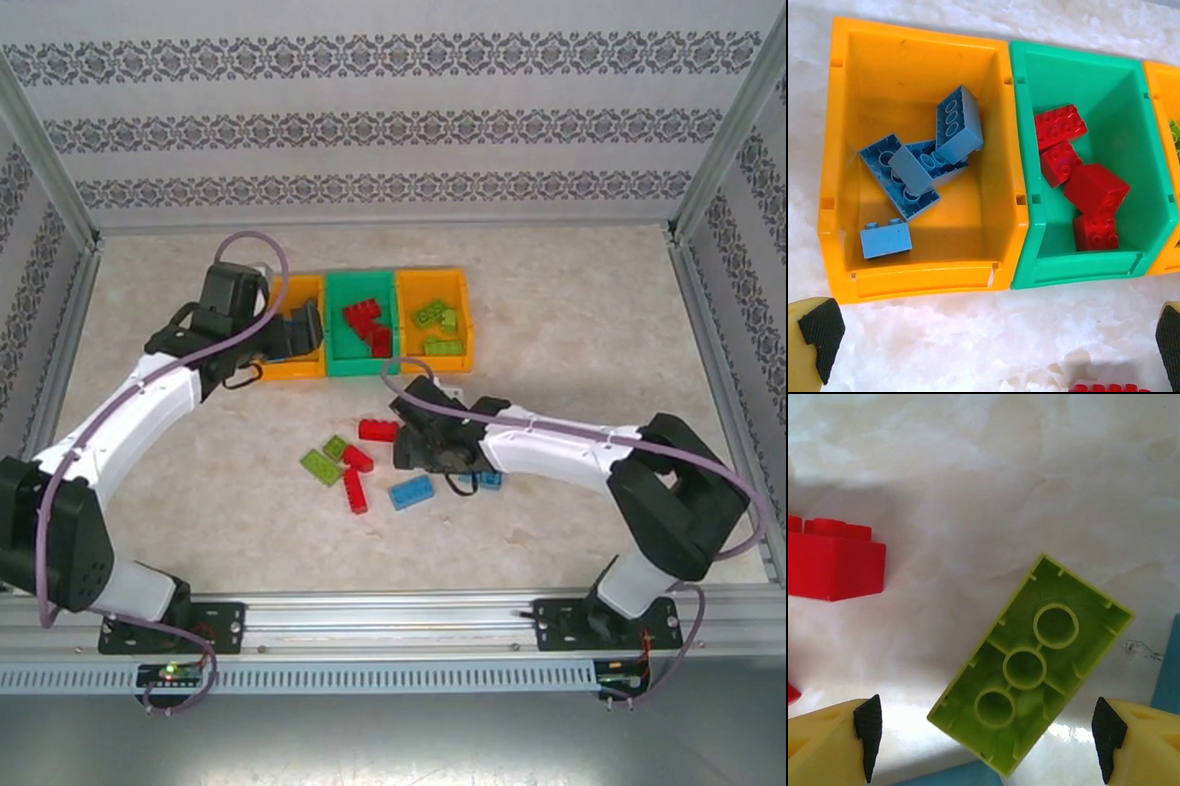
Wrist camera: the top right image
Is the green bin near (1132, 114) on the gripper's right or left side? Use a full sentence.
The green bin near (1132, 114) is positioned to the gripper's right.
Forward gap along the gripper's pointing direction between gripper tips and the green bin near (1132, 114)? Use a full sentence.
Moving straight along its axis, the tool tip reaches the level of the green bin near (1132, 114) after 8.2 inches.
